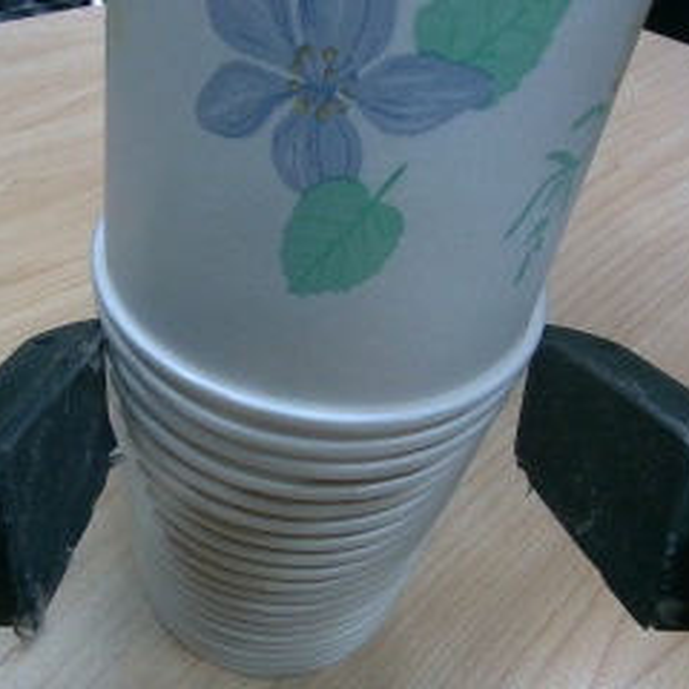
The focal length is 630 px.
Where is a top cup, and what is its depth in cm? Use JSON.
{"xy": [354, 139], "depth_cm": 4.7}
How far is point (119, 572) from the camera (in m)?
0.16
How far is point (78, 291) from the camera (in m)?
0.23
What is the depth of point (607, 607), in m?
0.16
